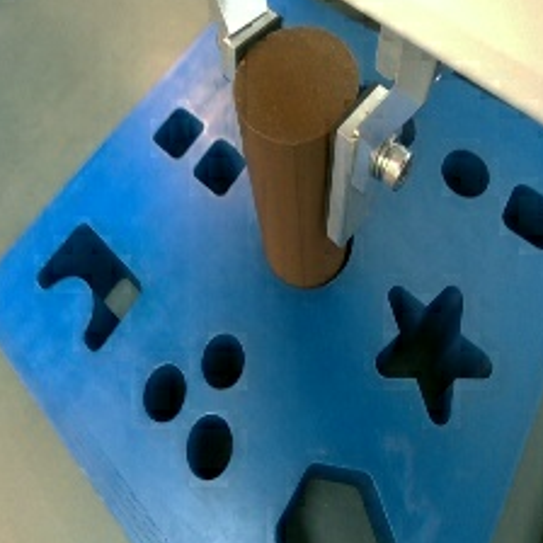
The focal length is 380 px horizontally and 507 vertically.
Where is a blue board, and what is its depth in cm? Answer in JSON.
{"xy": [296, 386], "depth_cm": 15.7}
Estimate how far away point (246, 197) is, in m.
0.194
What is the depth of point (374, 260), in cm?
17.5
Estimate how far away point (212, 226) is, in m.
0.189
